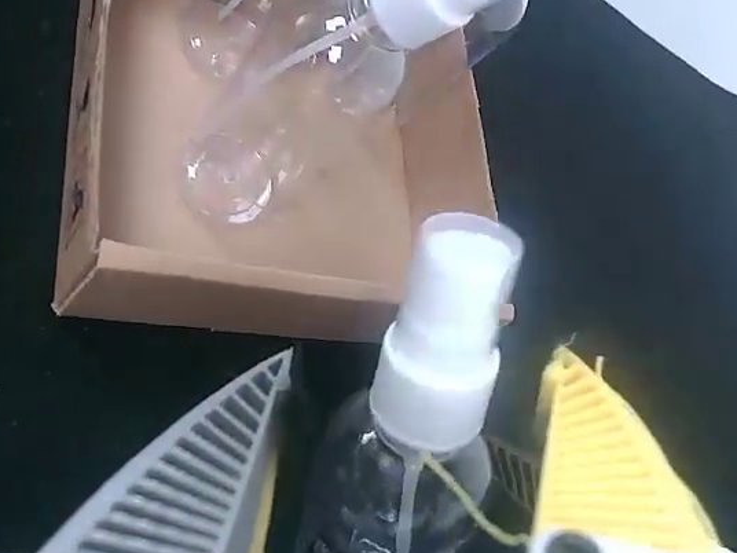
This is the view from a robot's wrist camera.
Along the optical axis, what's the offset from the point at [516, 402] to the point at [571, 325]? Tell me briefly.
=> Around 2.0 in deeper.
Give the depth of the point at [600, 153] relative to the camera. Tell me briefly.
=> Approximately 17.4 in.
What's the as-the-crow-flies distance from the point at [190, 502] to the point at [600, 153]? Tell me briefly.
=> I'd say 16.4 in.
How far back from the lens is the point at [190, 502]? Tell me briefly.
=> That's 3.5 in.
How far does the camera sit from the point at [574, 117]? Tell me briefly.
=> Its depth is about 17.2 in.
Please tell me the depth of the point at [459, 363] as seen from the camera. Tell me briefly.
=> About 4.3 in.
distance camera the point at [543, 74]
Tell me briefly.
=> Somewhere near 17.1 in.
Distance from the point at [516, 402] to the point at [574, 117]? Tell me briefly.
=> The distance is about 9.1 in.
